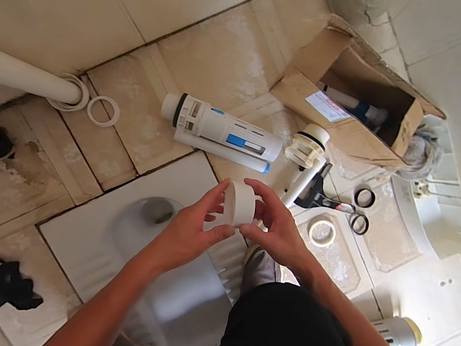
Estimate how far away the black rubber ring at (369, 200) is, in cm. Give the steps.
Opposite edges: (353, 198), (375, 198)
True size ≈ 6.1 cm
Apparent size = 375 - 353 = 22 px
Focal length ≈ 220 px
Depth = focal length × true size / apparent size = 220 × 6.1 / 22 = 61.0 cm
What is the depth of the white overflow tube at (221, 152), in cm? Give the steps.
Opposite edges: (175, 132), (268, 171)
True size ≈ 25.0 cm
Apparent size = √((268 - 175)² + (171 - 132)²) = 101 px
Depth = focal length × true size / apparent size = 220 × 25.0 / 101 = 54.5 cm
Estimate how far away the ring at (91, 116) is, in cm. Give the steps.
Opposite edges: (86, 111), (120, 111)
True size ≈ 8.0 cm
Apparent size = 120 - 86 = 34 px
Depth = focal length × true size / apparent size = 220 × 8.0 / 34 = 51.8 cm
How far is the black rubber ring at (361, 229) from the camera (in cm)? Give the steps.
Opposite edges: (359, 214), (359, 235)
True size ≈ 5.9 cm
Apparent size = 235 - 214 = 21 px
Depth = focal length × true size / apparent size = 220 × 5.9 / 21 = 61.8 cm
